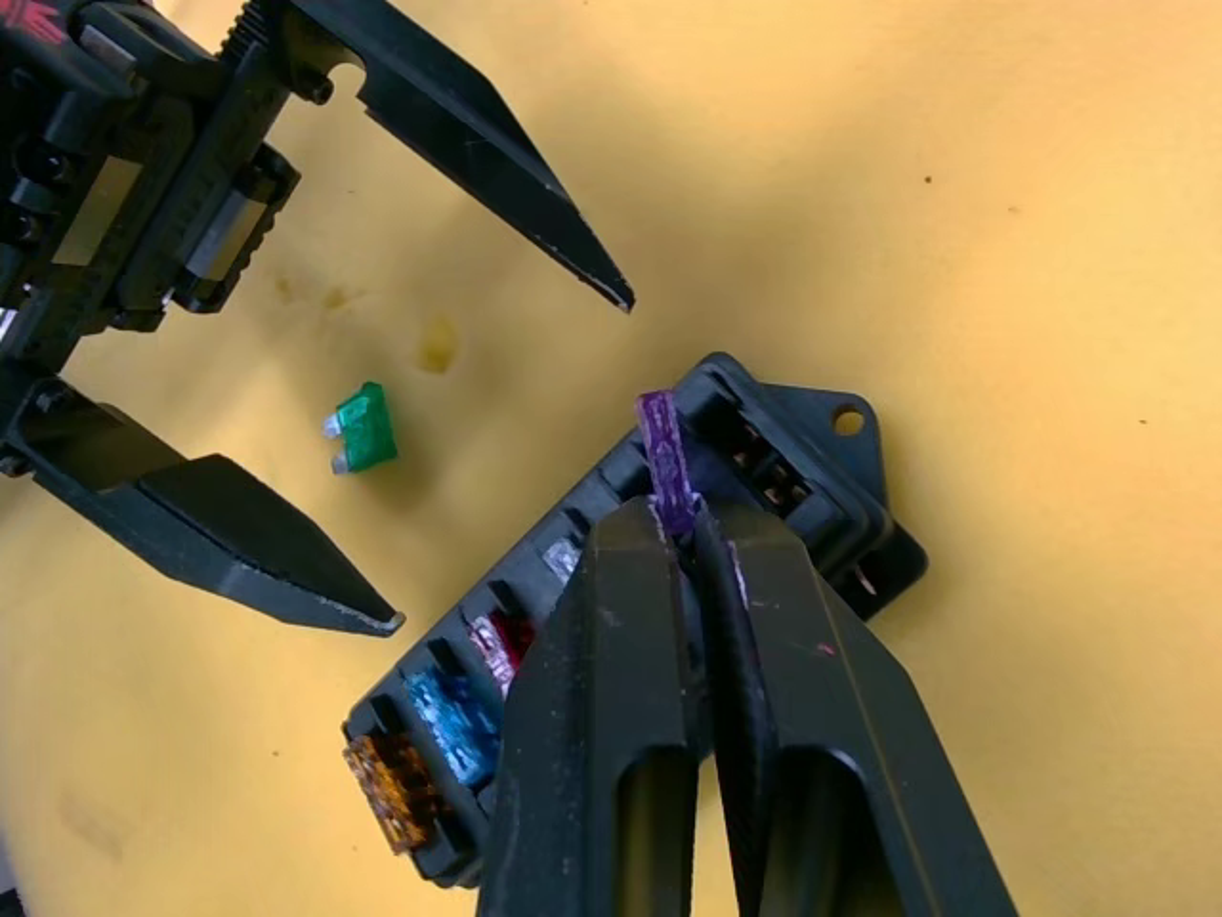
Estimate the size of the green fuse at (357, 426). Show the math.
Actual size ≈ 1.8 cm
Edge pixels: (350, 396), (369, 468)
Apparent size = √((369 - 350)² + (468 - 396)²) = 74 px
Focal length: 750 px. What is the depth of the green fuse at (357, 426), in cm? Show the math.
Depth = focal length · actual size / apparent size = 750 · 1.8 / 74 = 18.2 cm
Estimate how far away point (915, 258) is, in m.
0.13
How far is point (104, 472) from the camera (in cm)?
13.1
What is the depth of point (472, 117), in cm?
12.1
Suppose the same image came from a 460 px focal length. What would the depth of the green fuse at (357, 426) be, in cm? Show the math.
Depth = focal length · actual size / apparent size = 460 · 1.8 / 74 = 11.2 cm
